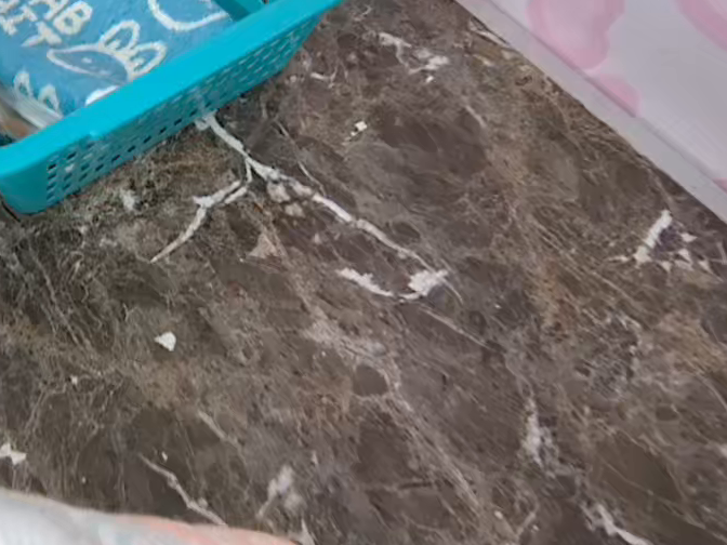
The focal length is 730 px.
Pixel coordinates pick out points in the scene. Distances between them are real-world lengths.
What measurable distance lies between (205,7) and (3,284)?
0.18 metres

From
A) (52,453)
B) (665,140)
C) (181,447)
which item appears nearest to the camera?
(52,453)

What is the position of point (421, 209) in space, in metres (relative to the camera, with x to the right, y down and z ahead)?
(0.025, -0.033, 0.443)

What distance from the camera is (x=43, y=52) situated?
35.1 centimetres

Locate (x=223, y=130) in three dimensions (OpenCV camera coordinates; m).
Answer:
(-0.083, -0.079, 0.430)

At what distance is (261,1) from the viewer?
0.46 metres

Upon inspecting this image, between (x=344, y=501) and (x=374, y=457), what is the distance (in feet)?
0.08

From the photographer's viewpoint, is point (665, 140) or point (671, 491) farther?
point (665, 140)

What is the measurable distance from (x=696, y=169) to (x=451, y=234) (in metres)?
0.15

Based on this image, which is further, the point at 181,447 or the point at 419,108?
the point at 419,108

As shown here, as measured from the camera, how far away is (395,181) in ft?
1.47

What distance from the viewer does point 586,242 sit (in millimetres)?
462

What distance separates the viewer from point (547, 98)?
50.0 centimetres

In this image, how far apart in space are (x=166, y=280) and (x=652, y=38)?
313 millimetres

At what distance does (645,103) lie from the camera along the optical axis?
52.8cm

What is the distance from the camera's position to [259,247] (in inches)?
15.95

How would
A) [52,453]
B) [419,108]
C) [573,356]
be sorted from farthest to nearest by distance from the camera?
[419,108]
[573,356]
[52,453]

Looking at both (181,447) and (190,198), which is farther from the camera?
(190,198)

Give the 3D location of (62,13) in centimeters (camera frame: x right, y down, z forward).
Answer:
(-16.5, -13.7, 37.7)

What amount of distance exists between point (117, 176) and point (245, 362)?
0.405 feet

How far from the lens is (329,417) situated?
37.7 centimetres

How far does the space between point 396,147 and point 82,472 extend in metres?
0.25

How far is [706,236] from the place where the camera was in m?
0.48
